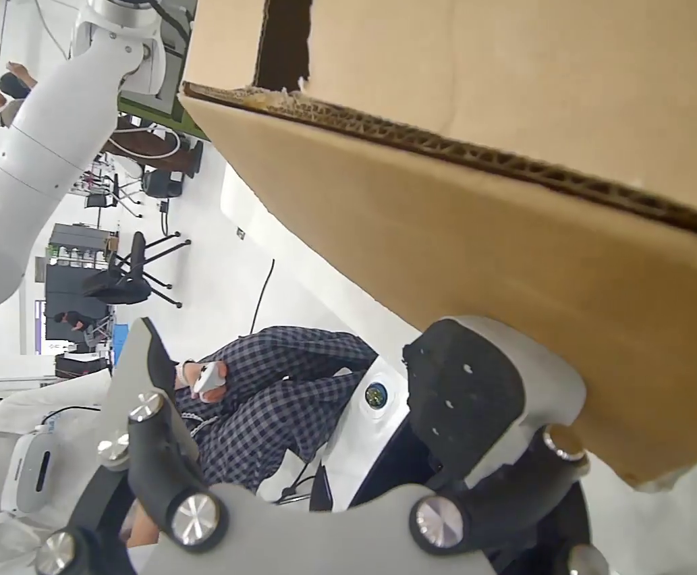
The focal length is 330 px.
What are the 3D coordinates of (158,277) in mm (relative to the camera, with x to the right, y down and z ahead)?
(-2068, -110, 3359)

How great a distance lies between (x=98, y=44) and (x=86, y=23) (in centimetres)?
2.1

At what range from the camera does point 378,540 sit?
0.057 m

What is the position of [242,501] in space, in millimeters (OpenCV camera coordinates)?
(-21, 43, 61)

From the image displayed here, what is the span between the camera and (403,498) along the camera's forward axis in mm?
63

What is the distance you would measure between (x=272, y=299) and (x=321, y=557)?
163.7cm

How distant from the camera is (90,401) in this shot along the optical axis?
0.723 metres

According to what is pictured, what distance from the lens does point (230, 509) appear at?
5.9cm

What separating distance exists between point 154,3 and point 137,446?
0.453 meters

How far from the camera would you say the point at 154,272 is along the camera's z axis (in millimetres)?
3332

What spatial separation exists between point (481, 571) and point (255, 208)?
50.0 cm

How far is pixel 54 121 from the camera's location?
0.327 meters

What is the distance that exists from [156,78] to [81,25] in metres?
0.088

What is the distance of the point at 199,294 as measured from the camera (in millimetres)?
2517

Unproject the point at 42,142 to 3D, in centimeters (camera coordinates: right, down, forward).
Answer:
(-34.0, -16.2, 32.7)

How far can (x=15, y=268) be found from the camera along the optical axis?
1.188 ft

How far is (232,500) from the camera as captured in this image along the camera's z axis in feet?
0.200
